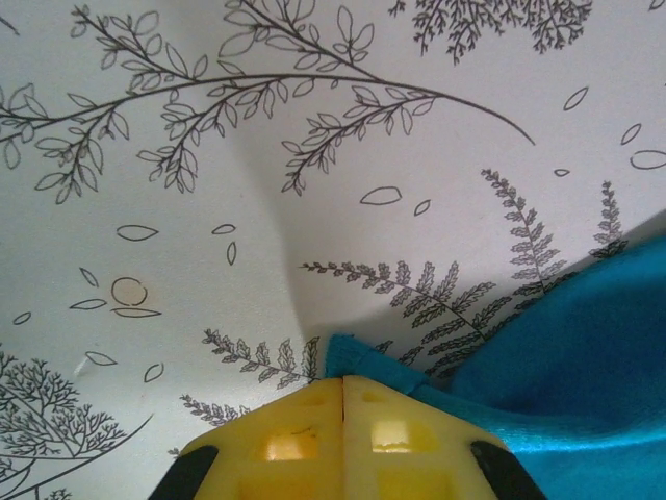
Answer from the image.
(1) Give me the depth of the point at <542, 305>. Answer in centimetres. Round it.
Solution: 10
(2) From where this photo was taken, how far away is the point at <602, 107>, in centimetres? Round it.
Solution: 8
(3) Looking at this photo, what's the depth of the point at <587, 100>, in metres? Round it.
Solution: 0.08
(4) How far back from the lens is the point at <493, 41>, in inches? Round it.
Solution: 3
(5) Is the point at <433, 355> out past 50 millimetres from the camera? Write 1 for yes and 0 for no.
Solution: 1
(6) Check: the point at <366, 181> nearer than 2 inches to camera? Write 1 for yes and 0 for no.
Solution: 0
